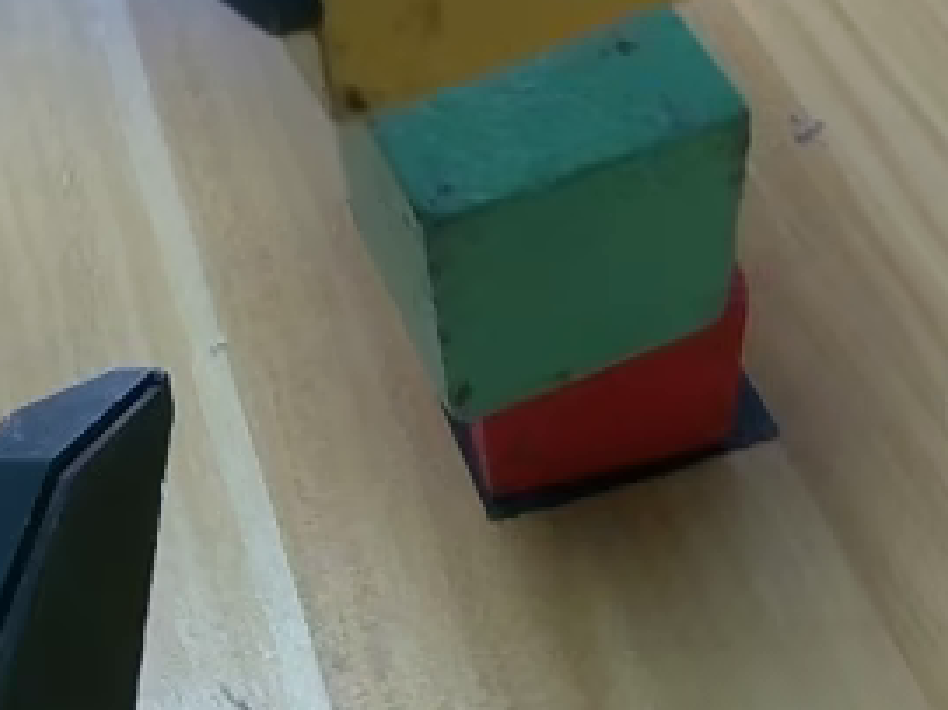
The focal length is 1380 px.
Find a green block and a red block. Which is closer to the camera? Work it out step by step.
Green block: at (550, 208), depth ≈ 15.8 cm
Red block: at (659, 403), depth ≈ 20.8 cm
Comparison: 15.8 < 20.8
Closer to the camera: green block
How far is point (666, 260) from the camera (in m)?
0.173
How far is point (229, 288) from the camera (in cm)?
24.7
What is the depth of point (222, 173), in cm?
26.4
